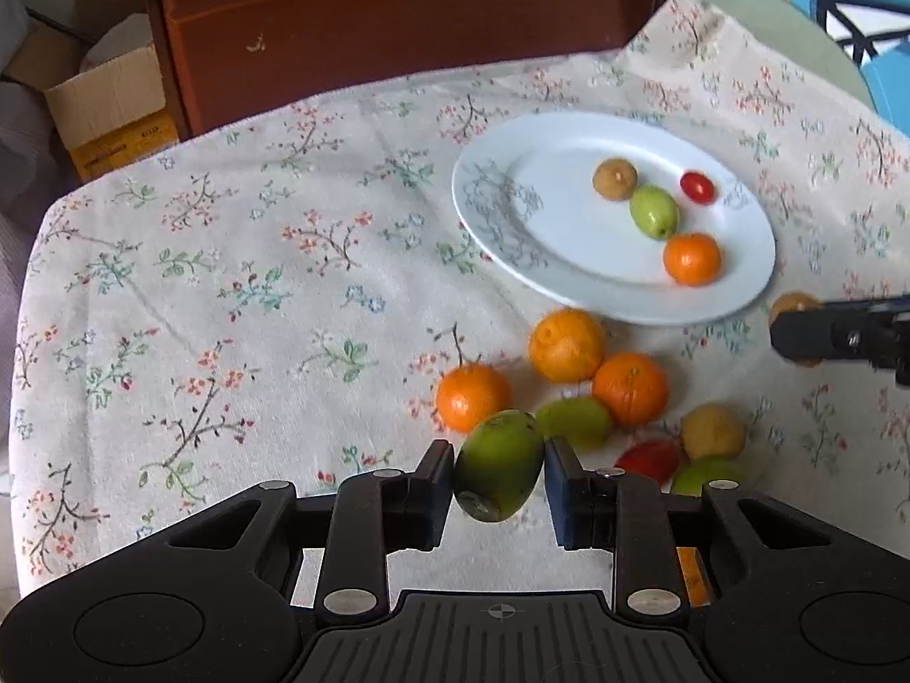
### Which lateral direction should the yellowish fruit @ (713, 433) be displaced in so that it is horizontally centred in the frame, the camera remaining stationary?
left

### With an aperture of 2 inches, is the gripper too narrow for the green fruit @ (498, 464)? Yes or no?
no

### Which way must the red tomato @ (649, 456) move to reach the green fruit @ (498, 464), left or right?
left

